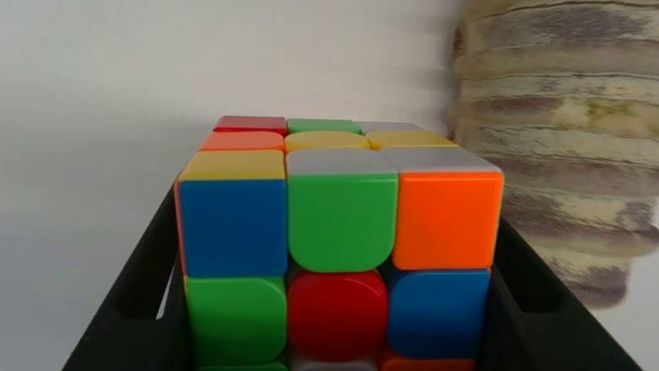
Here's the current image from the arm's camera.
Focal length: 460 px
am i right that the surface at (353, 118) is further from camera than the surface at (459, 307)
[1] No
[2] Yes

2

Is the surface at (487, 342) further away from the camera than the surface at (234, 69)?
[1] Yes
[2] No

2

Depth estimate for the surface at (34, 329), please.
[1] 17.5 cm
[2] 9.5 cm

1

How far does the camera sit from the surface at (417, 306)?
[1] 8.8 cm
[2] 15.1 cm

1

Let me know the depth of the surface at (275, 189).
[1] 3.8 cm
[2] 0.9 cm
[3] 1.9 cm
[4] 7.8 cm

4

In the actual world, the surface at (487, 342) is how far from the surface at (34, 329)?
[1] 8.9 cm
[2] 17.6 cm

2

